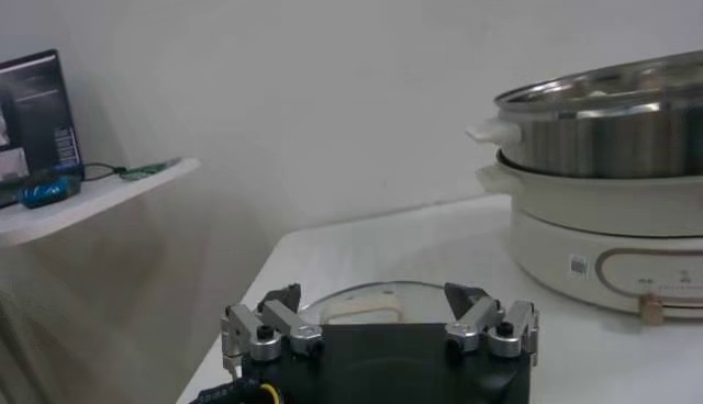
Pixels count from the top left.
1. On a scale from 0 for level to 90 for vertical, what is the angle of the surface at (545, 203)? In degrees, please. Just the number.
83
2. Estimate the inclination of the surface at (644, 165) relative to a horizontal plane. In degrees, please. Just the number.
89
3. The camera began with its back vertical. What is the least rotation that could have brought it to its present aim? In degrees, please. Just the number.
17
